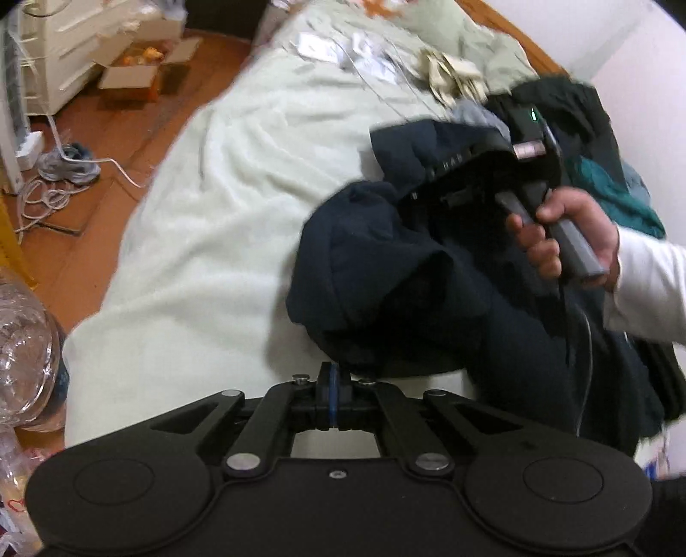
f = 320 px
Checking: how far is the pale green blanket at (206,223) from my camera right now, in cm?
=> 25.7
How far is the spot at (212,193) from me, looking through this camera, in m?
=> 0.273
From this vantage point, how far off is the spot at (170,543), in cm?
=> 3.5
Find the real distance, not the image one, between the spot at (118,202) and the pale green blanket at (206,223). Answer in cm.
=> 68.7
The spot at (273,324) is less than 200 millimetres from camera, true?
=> No.
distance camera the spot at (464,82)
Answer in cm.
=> 64.6
